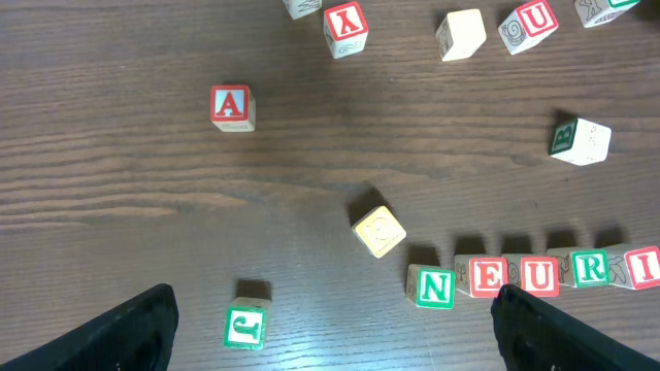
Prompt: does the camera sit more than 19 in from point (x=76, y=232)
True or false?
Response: false

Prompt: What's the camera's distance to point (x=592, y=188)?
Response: 12.0 in

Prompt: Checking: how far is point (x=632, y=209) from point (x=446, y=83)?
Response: 8.1 in

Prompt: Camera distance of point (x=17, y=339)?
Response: 10.5 in

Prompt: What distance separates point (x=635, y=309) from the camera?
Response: 11.6 in

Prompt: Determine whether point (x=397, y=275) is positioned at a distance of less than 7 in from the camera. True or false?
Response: false

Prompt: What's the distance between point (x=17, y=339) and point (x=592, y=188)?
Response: 20.0 in

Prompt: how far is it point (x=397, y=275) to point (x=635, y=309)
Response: 8.5 in

